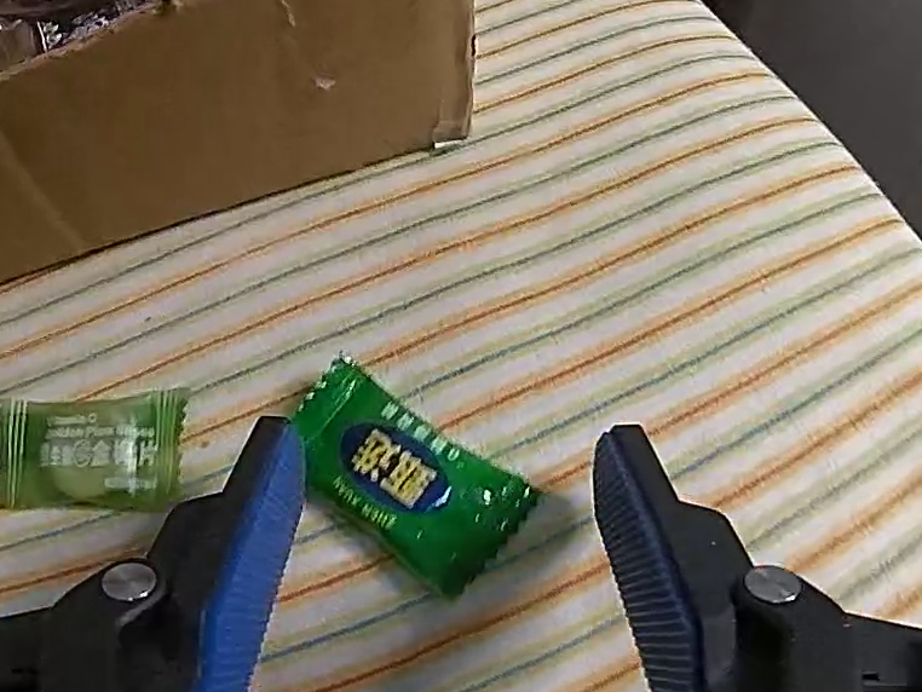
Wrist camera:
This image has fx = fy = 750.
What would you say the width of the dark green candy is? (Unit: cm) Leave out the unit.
2.3
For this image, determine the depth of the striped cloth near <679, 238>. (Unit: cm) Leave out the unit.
16.2
